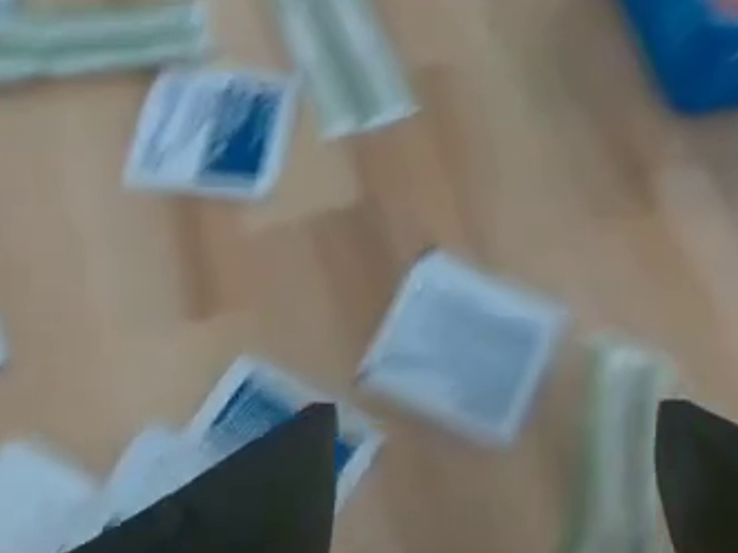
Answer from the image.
> width of the blue-printed packet at (215, 114)?
(A) 34 mm
(B) 23 mm
(C) 51 mm
(C) 51 mm
